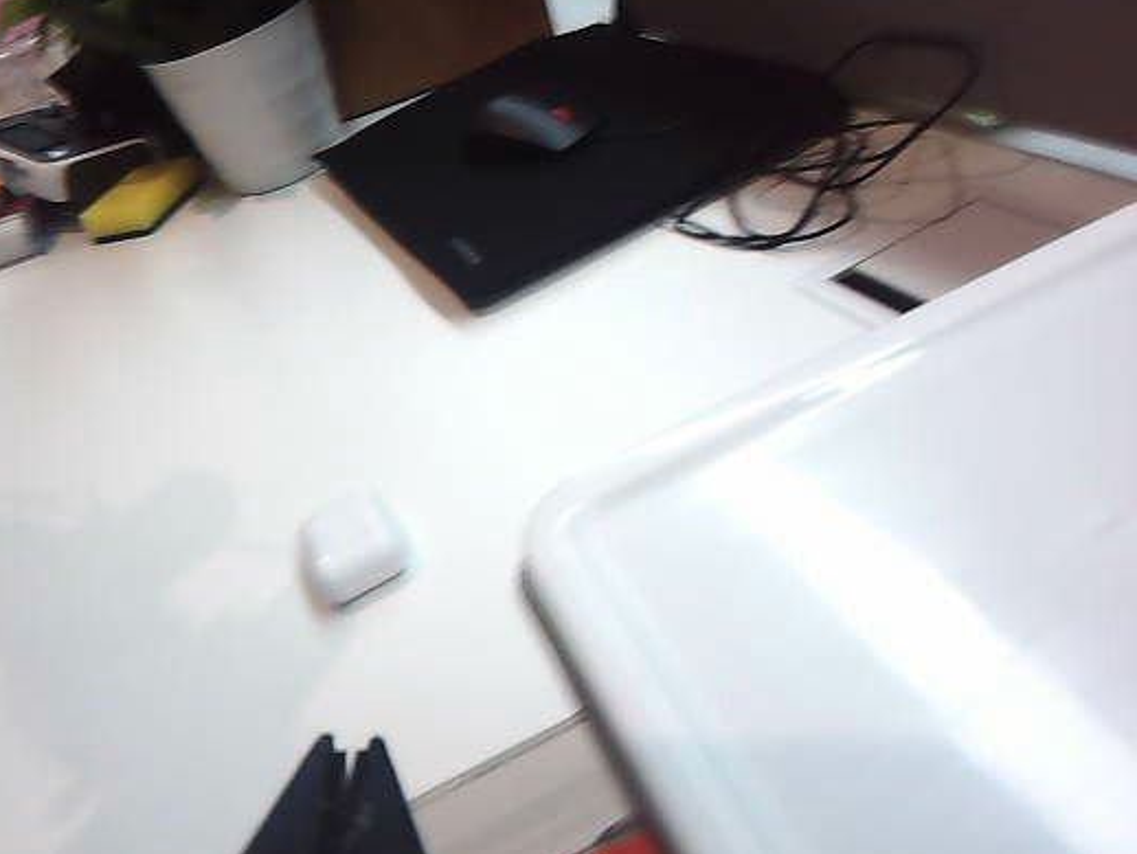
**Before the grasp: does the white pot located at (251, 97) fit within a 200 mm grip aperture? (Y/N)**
Y

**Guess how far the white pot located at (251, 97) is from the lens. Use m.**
Somewhere near 0.859 m.

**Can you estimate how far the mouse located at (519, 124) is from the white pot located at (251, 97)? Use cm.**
Looks like 27.7 cm.

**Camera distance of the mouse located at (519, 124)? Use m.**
Roughly 0.701 m.

